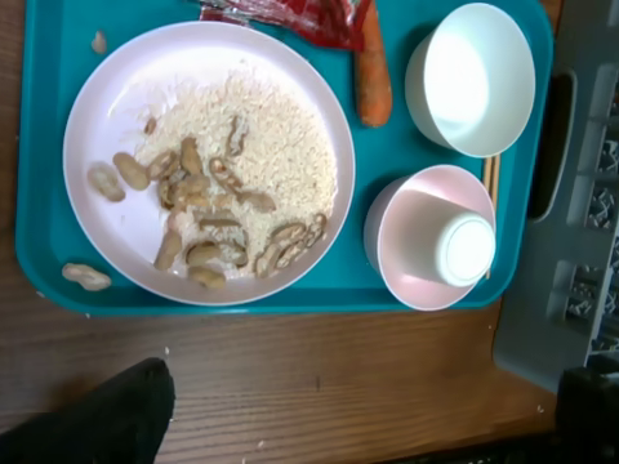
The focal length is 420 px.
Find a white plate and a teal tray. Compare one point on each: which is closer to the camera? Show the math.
White plate: pixel (188, 52), depth ≈ 26.4 cm
Teal tray: pixel (341, 289), depth ≈ 35.9 cm
Depths: 26.4 < 35.9
Closer: white plate
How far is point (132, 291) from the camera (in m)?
0.282
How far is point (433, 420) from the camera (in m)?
0.440
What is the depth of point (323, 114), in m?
0.314
